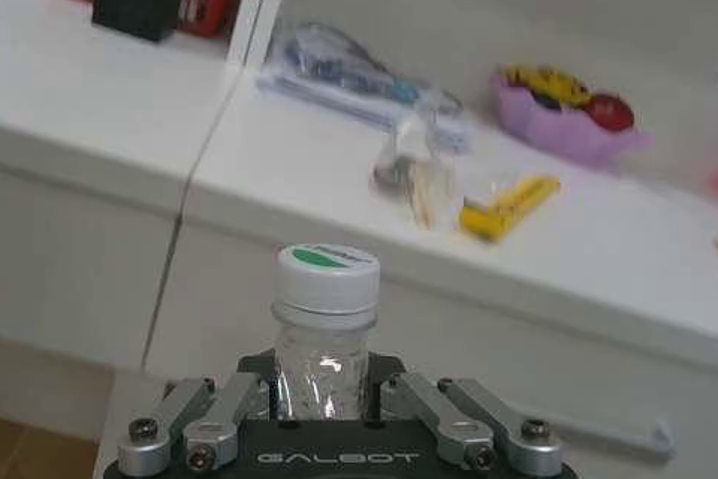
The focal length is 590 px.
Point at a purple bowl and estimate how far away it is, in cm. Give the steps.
Position in the image: (567, 132)
Opposite edges: (552, 153), (570, 108)
Apparent size = √((570 - 552)² + (153 - 108)²) = 48 px
Real size ≈ 5.6 cm
Distance from the camera = focal length · real size / apparent size = 590 · 5.6 / 48 = 68.8 cm
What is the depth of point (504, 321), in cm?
35.3
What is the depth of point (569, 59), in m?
0.793
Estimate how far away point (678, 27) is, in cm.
77.3
